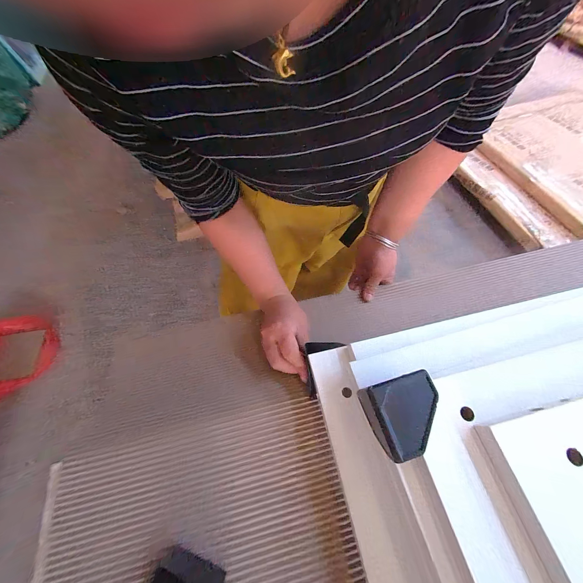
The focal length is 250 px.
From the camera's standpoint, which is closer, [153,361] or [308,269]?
[308,269]

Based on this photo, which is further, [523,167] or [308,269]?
[523,167]

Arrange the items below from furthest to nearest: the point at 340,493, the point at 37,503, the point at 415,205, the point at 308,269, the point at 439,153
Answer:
1. the point at 37,503
2. the point at 308,269
3. the point at 415,205
4. the point at 439,153
5. the point at 340,493

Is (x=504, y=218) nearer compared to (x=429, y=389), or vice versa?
(x=429, y=389)

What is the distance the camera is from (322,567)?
24.3 centimetres

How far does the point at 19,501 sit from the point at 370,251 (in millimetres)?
1390

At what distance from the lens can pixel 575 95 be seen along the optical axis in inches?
61.78

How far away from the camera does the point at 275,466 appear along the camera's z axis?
0.297 meters

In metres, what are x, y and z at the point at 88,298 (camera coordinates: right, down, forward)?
(-1.026, 0.034, 1.240)

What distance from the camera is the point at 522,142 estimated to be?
1.427 meters

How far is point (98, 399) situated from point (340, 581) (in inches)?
44.62

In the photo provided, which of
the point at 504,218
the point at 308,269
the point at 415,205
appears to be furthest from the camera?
the point at 504,218

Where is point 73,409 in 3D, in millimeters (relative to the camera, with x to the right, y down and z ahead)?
(-910, 492, 1023)

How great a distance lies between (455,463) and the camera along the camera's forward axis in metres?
0.198

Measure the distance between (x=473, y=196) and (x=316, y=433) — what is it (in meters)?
1.692

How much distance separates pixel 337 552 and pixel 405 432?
0.154 m

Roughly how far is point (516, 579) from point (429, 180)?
1.355 ft

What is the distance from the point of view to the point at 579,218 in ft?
3.949

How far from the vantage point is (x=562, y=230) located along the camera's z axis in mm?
1195

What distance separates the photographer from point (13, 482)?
0.840 metres

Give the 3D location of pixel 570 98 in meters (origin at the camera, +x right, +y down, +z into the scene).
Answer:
(1.778, -1.231, 1.565)

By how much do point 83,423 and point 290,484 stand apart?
4.057ft

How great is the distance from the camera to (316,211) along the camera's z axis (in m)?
0.472
